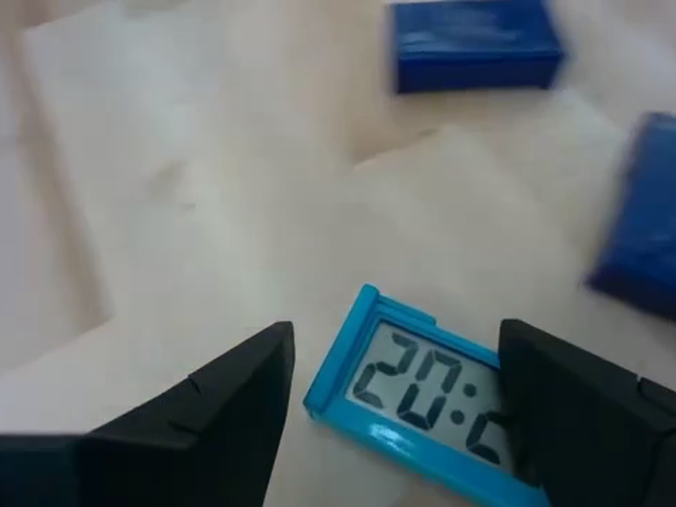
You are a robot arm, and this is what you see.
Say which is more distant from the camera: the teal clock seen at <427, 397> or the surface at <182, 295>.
the surface at <182, 295>
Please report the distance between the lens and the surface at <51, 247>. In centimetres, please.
14 centimetres
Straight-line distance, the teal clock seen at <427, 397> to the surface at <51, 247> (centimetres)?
12 centimetres
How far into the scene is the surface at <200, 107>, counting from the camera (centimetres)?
16 centimetres
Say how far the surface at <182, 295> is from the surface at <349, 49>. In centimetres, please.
10 centimetres
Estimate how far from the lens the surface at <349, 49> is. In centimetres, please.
17 centimetres
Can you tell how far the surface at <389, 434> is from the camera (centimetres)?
9 centimetres
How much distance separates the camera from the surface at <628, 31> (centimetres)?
16 centimetres
